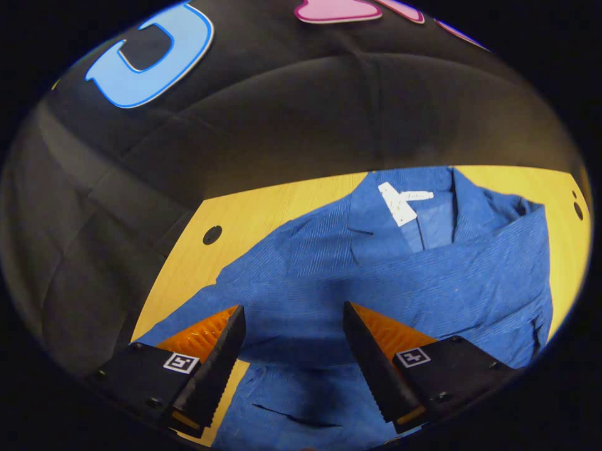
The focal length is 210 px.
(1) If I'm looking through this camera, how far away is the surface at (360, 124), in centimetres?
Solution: 26.3 centimetres
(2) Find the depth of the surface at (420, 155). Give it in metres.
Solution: 0.284 metres
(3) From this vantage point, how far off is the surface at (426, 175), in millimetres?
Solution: 275 millimetres
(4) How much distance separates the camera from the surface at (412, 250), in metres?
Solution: 0.208 metres
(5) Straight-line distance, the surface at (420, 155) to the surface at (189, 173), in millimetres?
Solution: 495 millimetres
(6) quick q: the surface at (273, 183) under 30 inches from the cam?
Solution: yes
